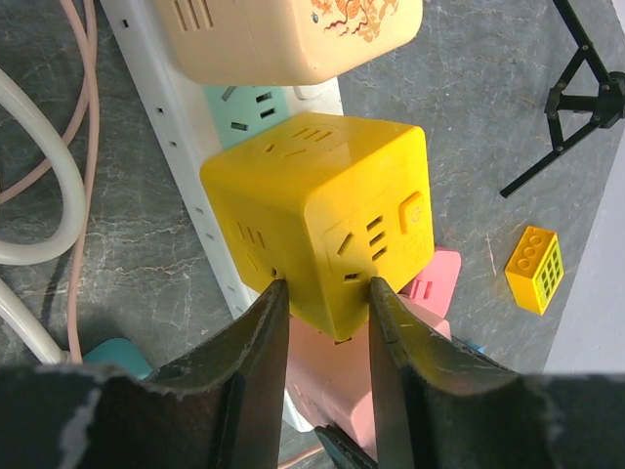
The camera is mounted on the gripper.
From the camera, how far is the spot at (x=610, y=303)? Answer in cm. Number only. 68.2
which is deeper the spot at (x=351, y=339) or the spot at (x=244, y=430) spot at (x=351, y=339)
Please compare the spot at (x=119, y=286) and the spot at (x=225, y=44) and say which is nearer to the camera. spot at (x=225, y=44)
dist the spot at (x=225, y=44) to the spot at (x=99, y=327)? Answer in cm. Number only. 12.9
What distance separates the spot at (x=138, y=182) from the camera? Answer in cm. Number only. 17.3
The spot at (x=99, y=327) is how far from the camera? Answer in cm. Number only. 17.8
